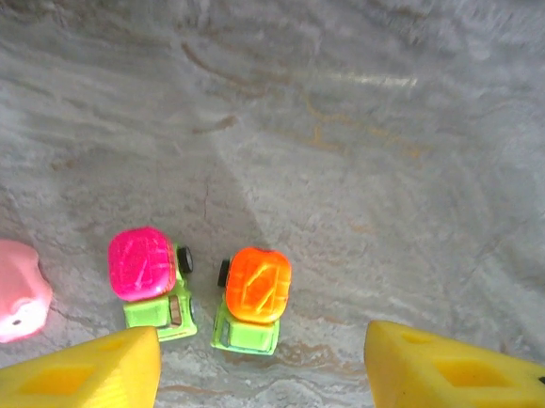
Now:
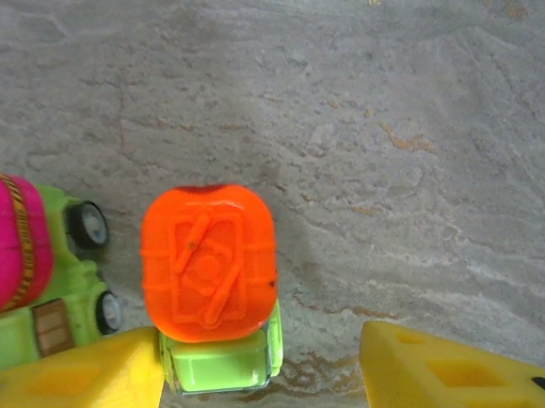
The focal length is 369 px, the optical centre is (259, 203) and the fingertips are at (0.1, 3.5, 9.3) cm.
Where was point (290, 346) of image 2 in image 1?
[288, 336]
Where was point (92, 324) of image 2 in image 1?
[188, 312]
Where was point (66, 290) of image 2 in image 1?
[178, 292]
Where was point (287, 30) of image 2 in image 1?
[299, 163]
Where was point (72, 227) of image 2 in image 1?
[180, 259]
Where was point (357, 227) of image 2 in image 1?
[329, 271]
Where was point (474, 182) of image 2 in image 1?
[394, 252]
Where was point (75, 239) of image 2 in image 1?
[180, 266]
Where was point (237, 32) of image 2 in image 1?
[273, 161]
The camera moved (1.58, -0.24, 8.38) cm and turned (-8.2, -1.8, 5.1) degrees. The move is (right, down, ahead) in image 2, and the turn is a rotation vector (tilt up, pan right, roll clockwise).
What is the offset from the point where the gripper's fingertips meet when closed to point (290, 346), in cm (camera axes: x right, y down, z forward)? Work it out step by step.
Match in image 1: (288, 336)
Lens distortion: small
Corrected for the turn = (288, 336) rotated by (8.2, 1.8, -5.1) degrees = (307, 276)
Disparity in y = 276 - 346 = -70 px
Pixels from centre = 276 - 203 = 73 px
Depth = (focal length * move down - pixels from centre * move ahead) / disparity = (369 * (-0.24) - 73 * 8.38) / (-70) = (-88.56 - 611.74) / (-70) = -700.3 / (-70) = 10.0 cm
Right of the camera = (x - centre x) * depth / focal length = (290 - 259) * 10.0 / 369 = 0.8 cm
Down from the camera = (y - centre y) * depth / focal length = (346 - 203) * 10.0 / 369 = 3.9 cm
From the fingertips = (right, down, depth) - fingertips = (0.8, 3.9, 10.0) - (0.1, 3.5, 9.3) = (0.7, 0.4, 0.7) cm
Would the fingertips close on that exact spot? yes
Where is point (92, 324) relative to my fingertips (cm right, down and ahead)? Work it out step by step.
Match in image 1: (188, 312)
Lens distortion: small
Corrected for the turn = (188, 312) rotated by (8.2, 1.8, -5.1) degrees = (209, 261)
Disparity in x = 209 - 92 = 117 px
Pixels from centre = 209 - 259 = -50 px
Depth = (focal length * move right - pixels from centre * move ahead) / disparity = (369 * 1.58 - (-50) * 8.38) / 117 = (583.02 - (-419)) / 117 = 1002.02 / 117 = 8.6 cm
Right of the camera = (x - centre x) * depth / focal length = (92 - 259) * 8.6 / 369 = -3.9 cm
Down from the camera = (y - centre y) * depth / focal length = (324 - 203) * 8.6 / 369 = 2.8 cm
From the fingertips = (right, down, depth) - fingertips = (-3.9, 2.8, 8.6) - (0.1, 3.5, 9.3) = (-4.0, -0.7, -0.7) cm
Would the fingertips close on that exact spot? maybe
